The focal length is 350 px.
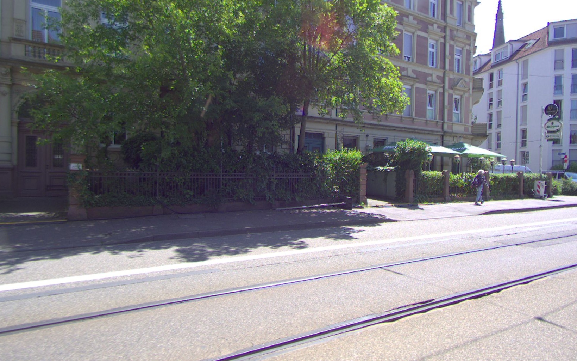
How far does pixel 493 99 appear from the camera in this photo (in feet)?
156

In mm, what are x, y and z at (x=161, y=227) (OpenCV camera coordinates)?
(-3085, 1106, 8398)

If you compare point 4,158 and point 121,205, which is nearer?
point 121,205

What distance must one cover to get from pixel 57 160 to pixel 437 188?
17.2m

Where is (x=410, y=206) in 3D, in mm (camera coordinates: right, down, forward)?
(5031, 1040, 14429)

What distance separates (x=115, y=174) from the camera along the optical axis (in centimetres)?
958

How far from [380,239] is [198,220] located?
4923mm

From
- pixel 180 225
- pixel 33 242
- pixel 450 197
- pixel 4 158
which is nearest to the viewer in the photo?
pixel 33 242

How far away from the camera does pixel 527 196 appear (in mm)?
20556

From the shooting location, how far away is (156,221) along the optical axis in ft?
30.4

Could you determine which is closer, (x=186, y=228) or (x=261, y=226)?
(x=186, y=228)

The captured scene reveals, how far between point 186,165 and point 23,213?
4913 mm

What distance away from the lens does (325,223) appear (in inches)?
397

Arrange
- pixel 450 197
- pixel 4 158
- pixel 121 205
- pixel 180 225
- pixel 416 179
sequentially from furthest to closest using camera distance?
pixel 450 197
pixel 416 179
pixel 4 158
pixel 121 205
pixel 180 225

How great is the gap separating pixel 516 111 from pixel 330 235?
150 feet

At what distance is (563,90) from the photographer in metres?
39.0

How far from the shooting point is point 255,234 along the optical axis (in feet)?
27.7

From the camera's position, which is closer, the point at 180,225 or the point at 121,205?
the point at 180,225

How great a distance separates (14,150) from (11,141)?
42 cm

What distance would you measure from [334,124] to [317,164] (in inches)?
318

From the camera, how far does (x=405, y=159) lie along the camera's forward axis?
53.7 ft

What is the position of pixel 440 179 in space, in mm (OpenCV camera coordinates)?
(7395, -40, 17074)

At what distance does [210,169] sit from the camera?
1110 centimetres
